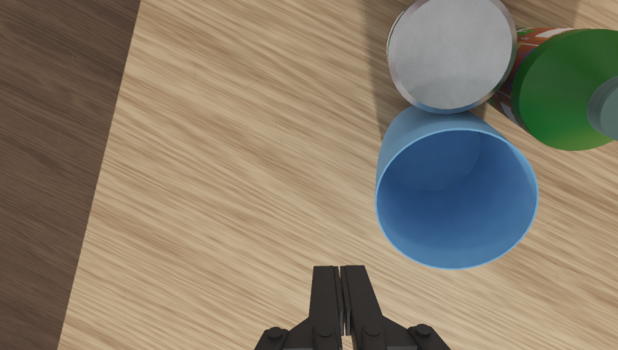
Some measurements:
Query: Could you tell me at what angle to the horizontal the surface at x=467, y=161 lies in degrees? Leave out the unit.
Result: 0
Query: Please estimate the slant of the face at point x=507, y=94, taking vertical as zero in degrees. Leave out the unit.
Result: 0
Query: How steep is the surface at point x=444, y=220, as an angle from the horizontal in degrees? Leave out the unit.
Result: 88
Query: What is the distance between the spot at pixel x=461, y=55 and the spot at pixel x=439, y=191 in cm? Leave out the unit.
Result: 16.5
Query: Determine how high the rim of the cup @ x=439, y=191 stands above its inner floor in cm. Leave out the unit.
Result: 12.0
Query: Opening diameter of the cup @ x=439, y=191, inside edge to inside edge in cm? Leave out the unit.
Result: 9.6
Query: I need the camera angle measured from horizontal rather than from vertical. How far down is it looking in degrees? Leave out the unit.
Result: 67
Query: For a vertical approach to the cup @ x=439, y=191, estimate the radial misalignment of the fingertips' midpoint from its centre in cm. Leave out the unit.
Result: 6.4
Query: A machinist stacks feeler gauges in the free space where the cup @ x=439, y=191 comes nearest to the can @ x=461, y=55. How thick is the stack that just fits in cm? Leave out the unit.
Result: 0.4
